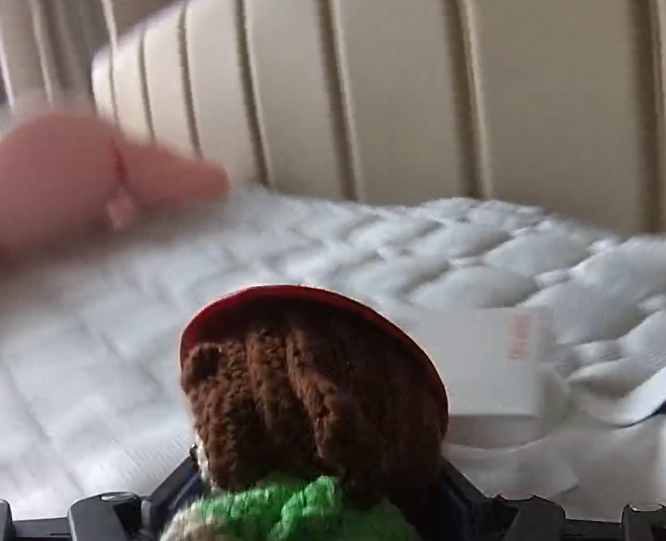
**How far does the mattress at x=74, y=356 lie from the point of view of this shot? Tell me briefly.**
36.3 cm from the camera.

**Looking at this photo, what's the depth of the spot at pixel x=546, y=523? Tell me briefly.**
8.8 cm or so.

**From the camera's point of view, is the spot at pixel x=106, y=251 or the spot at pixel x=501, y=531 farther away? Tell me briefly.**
The more distant is the spot at pixel x=106, y=251.

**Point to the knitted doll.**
x=304, y=435

